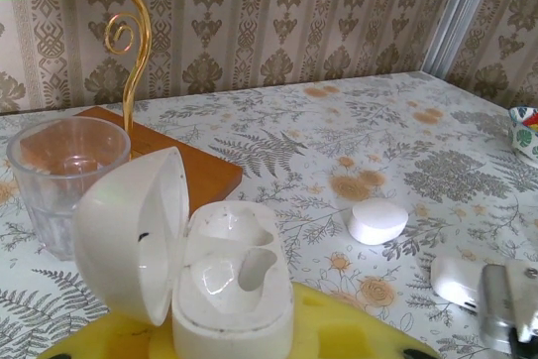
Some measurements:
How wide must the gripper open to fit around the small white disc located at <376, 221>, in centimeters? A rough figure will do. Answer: That'd be about 6cm.
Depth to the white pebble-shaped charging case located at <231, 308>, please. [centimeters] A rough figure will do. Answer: Looks like 6cm.
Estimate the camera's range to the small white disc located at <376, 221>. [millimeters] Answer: It's about 351mm away.
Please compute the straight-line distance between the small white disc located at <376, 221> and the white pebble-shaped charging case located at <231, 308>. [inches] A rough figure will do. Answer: I'd say 13in.
